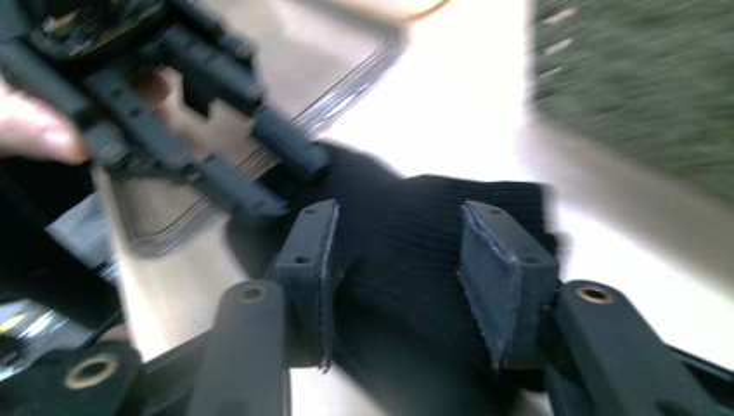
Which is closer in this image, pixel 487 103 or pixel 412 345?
pixel 412 345

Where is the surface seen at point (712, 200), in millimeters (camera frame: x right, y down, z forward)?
(109, -2, 118)

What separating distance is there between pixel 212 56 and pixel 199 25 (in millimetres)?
17

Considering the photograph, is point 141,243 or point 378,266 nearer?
point 378,266

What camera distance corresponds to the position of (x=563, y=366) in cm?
6.3

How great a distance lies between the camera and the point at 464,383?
90 mm

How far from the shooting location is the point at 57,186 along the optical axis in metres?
1.19

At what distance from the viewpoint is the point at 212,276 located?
0.18 meters

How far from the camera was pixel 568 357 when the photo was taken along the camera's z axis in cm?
6.1

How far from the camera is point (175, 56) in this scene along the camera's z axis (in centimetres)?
16.6

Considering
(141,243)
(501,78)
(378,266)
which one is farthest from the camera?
(141,243)

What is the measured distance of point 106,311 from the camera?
1.390 feet

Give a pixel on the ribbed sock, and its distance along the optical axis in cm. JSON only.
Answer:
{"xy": [407, 286], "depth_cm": 11.6}

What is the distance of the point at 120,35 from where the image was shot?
0.15 metres

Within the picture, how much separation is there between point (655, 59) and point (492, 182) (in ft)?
0.19

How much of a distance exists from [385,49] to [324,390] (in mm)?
183

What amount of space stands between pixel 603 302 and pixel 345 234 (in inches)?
4.02

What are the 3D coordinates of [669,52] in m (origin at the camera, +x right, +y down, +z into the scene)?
(0.081, -0.041, 0.099)
